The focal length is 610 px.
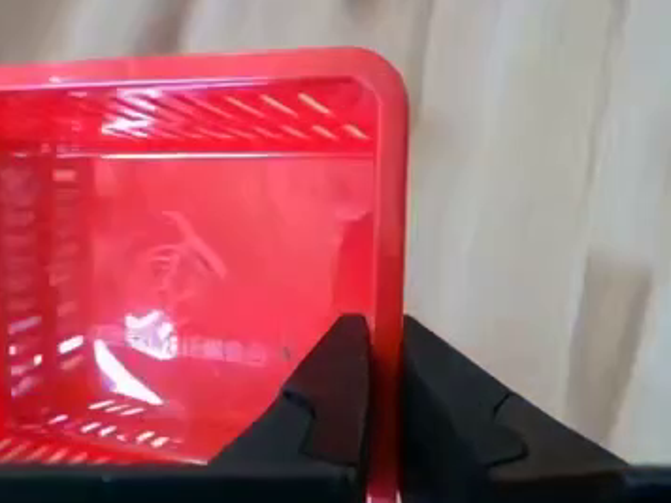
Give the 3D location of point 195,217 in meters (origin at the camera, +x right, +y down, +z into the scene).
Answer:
(-0.039, -0.009, 0.169)

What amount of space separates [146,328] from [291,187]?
59mm

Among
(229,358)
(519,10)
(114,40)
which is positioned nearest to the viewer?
(229,358)

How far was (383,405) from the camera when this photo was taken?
93 mm

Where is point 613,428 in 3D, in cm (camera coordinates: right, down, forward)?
(11.1, 7.1, 24.4)

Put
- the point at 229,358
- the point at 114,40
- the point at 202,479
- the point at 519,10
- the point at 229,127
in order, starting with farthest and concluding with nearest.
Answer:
the point at 519,10 > the point at 114,40 > the point at 229,358 > the point at 229,127 > the point at 202,479

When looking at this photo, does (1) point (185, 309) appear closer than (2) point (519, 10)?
Yes

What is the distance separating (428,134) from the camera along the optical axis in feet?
0.822

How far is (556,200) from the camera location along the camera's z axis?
10.01 inches

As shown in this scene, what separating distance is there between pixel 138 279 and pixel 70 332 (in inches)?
1.08

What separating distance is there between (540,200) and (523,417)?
7.82 inches

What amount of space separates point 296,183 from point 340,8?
0.125m

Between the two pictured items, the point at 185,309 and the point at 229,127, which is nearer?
the point at 229,127

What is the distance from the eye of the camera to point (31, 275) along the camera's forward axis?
180 millimetres

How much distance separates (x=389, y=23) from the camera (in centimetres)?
25.5

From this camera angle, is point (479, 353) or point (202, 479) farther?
point (479, 353)

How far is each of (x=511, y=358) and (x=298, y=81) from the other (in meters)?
0.177

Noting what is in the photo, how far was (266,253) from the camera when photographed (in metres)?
0.164

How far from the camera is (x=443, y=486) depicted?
70 millimetres

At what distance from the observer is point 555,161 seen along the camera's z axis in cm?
25.7

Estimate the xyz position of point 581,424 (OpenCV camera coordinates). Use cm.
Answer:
(9.7, 6.9, 24.2)

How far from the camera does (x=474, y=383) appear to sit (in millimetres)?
78

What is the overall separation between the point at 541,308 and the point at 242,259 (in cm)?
13.7
